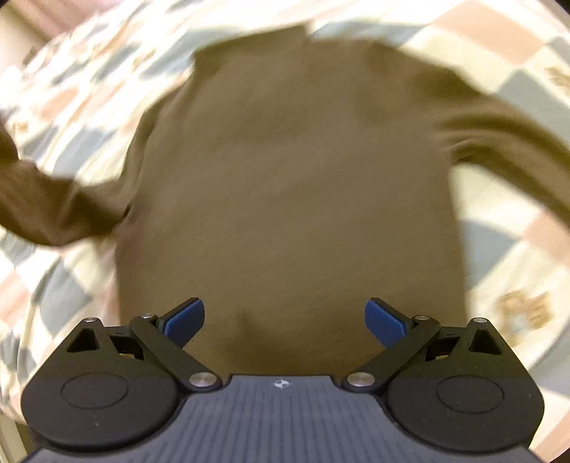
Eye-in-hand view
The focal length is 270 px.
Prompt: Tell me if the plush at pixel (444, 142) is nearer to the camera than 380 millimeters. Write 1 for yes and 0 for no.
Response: No plush visible

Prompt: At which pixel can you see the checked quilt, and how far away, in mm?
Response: (499, 256), 184 millimeters

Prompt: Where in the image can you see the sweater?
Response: (285, 178)

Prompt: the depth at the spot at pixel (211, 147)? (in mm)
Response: Approximately 284 millimeters

